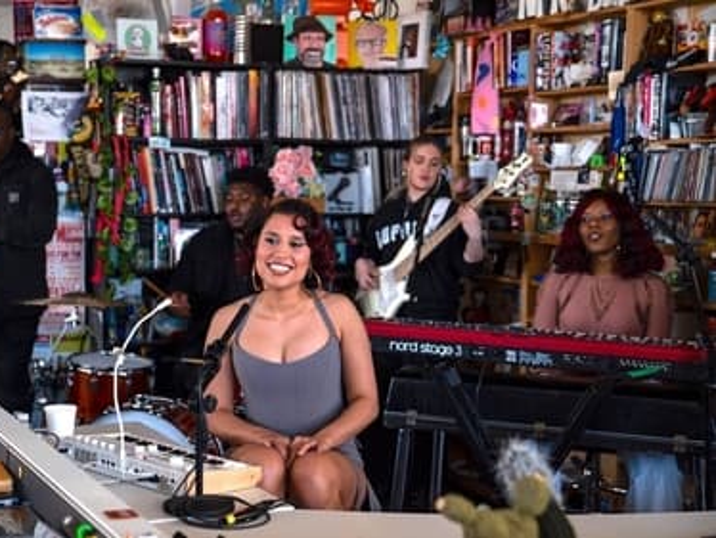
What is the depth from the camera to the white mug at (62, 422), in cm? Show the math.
Edges: (60, 403), (60, 438)
Real span parallel to the image plane ≈ 7.9 cm
Span in the image = 438 − 403 = 35 px
Focal length ≈ 1150 px
Distance from the camera = focal length × real span ÷ span in the image = 1150 × 7.9 ÷ 35 = 259.6 cm
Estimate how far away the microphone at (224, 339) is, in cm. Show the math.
Edges: (247, 302), (208, 364)
Real span parallel to the image plane ≈ 14.6 cm
Span in the image = √((247 − 208)² + (364 − 302)²) = 73 px
Distance from the camera = focal length × real span ÷ span in the image = 1150 × 14.6 ÷ 73 = 230.0 cm
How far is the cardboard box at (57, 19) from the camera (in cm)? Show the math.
Edges: (32, 21), (81, 21)
Real span parallel to the image plane ≈ 22.2 cm
Span in the image = 81 − 32 = 49 px
Distance from the camera = focal length × real span ÷ span in the image = 1150 × 22.2 ÷ 49 = 521.0 cm
